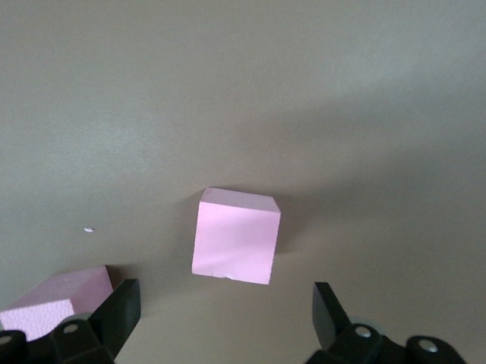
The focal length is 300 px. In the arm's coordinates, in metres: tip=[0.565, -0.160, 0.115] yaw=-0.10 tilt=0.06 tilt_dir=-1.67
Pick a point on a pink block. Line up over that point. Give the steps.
Pink block: pixel (237, 230)
Going straight down, the gripper lands at: (231, 253)
Error right in the image ≈ 0.004 m
Error up in the image ≈ 0.018 m
Image right, in the arm's axes = (cos(yaw), sin(yaw)) = (cos(-0.10), sin(-0.10)) = (0.995, -0.100)
Image up, in the arm's axes = (-sin(yaw), cos(yaw)) = (0.100, 0.995)
Move = error right · image right + error up · image up = 0.004 · (0.995, -0.100) + 0.018 · (0.100, 0.995) = (0.006, 0.018) m
Target = tip + move = (0.565, -0.160) + (0.006, 0.018) = (0.571, -0.142) m
Distance to move = √(0.006² + 0.018²) = 0.019 m
Lined up before the move (within 0.02 m)? 0.019 < 0.02, so yes
